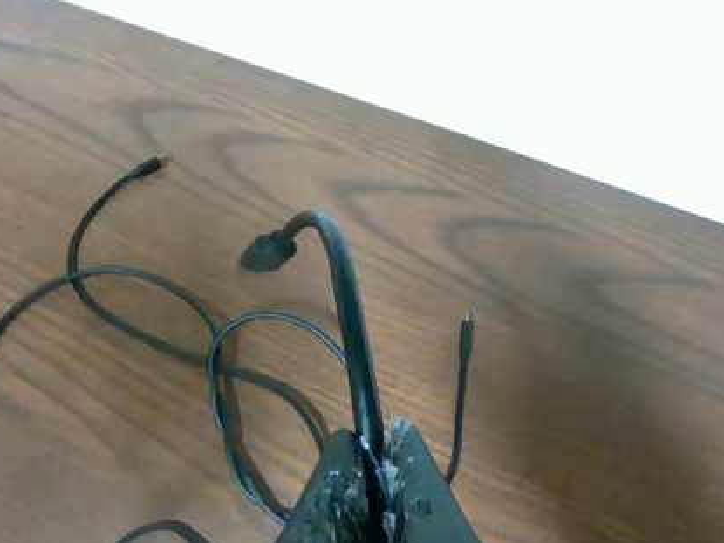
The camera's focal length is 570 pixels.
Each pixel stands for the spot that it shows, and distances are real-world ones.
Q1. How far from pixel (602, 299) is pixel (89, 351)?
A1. Best guess: 36.1cm.

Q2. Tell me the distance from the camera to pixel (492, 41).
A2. Depth: 41.5cm.

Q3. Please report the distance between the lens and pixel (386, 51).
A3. Around 45.8cm.

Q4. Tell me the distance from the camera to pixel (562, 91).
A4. Estimated at 42.6cm.

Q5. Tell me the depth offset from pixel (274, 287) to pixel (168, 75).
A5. Close to 10.2cm.

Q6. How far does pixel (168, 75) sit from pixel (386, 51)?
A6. They're about 19.9cm apart.

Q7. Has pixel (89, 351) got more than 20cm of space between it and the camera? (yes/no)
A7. yes

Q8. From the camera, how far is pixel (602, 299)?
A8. Around 41.6cm.

